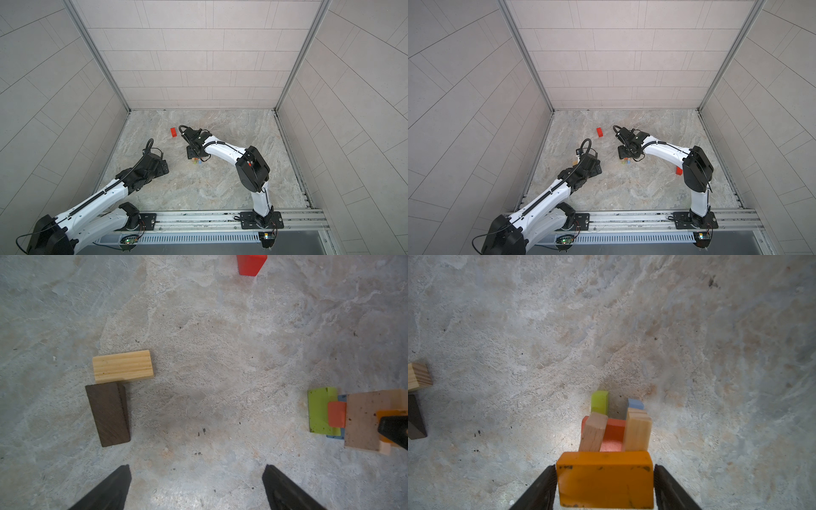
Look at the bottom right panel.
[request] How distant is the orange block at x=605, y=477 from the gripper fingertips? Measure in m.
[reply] I'd put it at 0.011 m.
